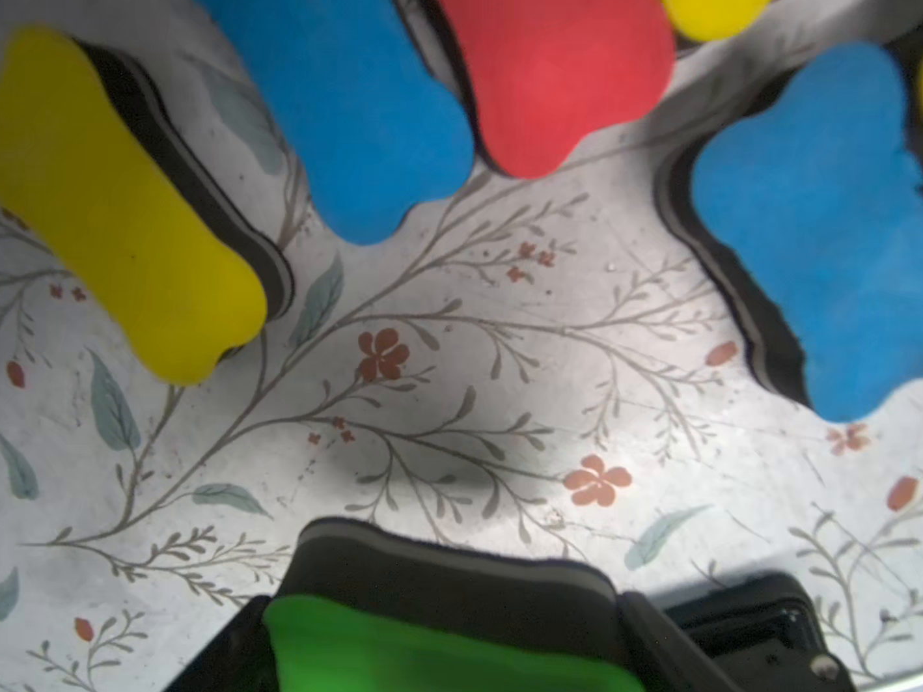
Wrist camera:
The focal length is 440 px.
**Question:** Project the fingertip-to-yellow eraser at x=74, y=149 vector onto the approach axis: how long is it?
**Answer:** about 39 mm

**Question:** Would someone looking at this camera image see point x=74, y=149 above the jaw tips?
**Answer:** yes

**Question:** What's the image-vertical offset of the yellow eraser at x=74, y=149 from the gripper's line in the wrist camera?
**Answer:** up 85 mm

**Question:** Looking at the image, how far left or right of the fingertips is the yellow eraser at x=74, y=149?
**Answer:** left 77 mm

